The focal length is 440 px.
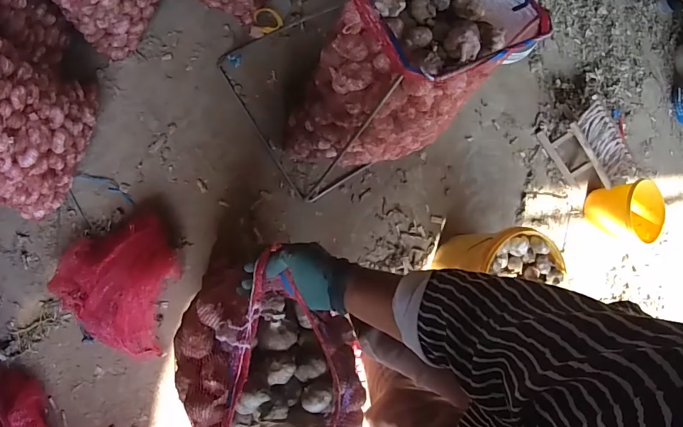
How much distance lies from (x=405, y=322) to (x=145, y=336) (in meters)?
0.842

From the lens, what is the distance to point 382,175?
1.269 metres

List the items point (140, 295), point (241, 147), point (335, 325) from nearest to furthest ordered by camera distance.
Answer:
point (335, 325), point (140, 295), point (241, 147)

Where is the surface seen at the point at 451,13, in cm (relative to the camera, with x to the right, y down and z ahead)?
(20.3, -38.8, 75.5)

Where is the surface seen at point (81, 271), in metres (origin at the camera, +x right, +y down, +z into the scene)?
(-0.672, 0.132, 0.970)

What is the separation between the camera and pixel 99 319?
948mm

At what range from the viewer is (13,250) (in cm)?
96.8

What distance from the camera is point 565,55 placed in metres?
1.442

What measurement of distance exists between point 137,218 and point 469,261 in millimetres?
853

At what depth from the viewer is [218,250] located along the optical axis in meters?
1.087

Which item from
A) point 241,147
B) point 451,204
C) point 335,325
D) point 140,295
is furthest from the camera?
point 451,204

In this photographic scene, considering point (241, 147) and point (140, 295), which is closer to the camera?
point (140, 295)

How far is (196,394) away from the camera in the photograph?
0.548 m

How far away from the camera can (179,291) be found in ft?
3.611

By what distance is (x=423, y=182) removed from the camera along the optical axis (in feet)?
4.268

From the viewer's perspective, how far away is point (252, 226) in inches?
45.13

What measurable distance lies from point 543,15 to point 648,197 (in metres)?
0.995

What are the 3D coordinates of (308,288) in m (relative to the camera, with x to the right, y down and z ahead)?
(-0.042, 0.094, 0.542)

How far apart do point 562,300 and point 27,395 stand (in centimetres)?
129.7

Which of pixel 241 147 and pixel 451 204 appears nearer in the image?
pixel 241 147

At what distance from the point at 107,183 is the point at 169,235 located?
0.230 meters

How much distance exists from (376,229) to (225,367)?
0.800m
